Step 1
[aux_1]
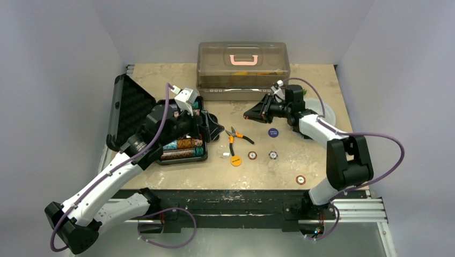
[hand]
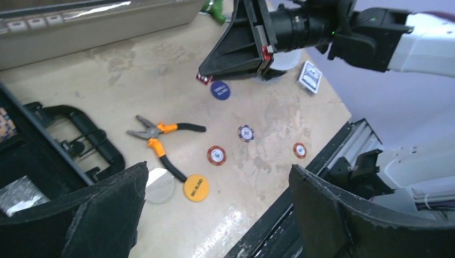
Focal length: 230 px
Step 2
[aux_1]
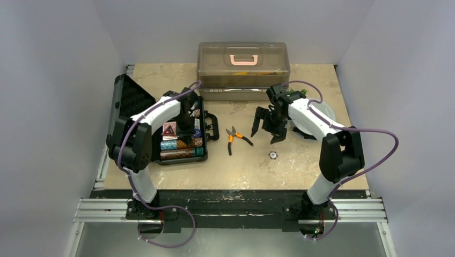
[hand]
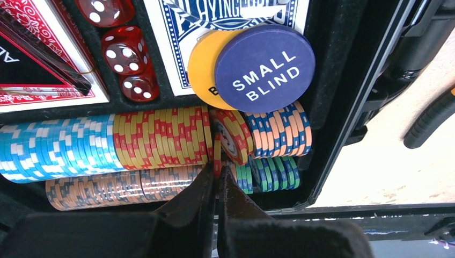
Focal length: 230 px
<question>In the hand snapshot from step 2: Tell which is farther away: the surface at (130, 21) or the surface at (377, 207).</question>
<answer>surface at (377, 207)</answer>
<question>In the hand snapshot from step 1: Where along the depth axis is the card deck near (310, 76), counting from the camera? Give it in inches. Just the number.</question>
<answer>26.1</answer>
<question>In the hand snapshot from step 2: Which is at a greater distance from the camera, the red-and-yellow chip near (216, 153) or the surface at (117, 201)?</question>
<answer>surface at (117, 201)</answer>
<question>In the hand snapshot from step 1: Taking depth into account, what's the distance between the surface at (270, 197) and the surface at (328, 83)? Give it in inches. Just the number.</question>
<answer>17.4</answer>
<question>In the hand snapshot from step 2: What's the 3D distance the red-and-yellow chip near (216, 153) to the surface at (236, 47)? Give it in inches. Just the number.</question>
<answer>2.3</answer>
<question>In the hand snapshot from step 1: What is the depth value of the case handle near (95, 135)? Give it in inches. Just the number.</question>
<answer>13.9</answer>
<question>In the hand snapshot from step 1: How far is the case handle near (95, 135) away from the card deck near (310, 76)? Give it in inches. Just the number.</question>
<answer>22.0</answer>
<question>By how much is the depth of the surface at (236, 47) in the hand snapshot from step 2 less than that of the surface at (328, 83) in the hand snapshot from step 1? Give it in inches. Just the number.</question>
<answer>24.9</answer>
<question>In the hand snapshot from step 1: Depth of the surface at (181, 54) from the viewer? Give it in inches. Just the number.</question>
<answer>20.0</answer>
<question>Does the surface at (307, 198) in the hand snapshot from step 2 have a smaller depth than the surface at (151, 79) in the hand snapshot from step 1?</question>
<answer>Yes</answer>
